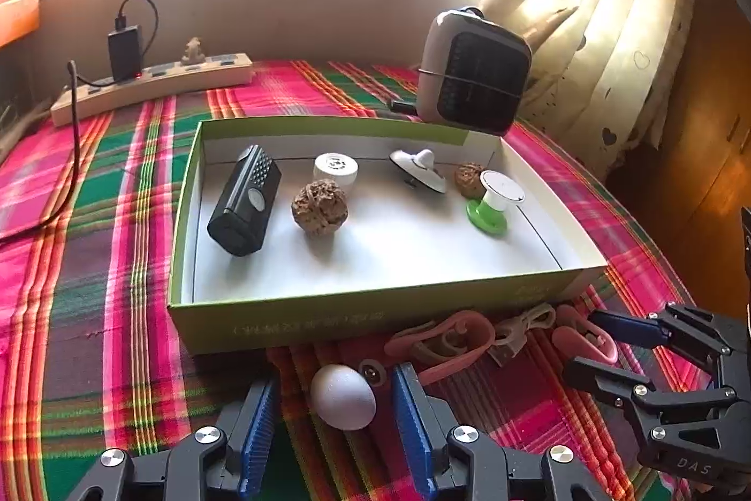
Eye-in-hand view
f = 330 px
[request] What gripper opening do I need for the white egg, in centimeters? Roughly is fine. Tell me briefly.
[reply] The real width of the white egg is roughly 2 centimeters.
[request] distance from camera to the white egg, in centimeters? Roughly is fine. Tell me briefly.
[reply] The camera sees the white egg at a depth of 10 centimeters.
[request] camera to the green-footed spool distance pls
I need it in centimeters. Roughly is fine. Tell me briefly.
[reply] The green-footed spool sits 19 centimeters from the camera.
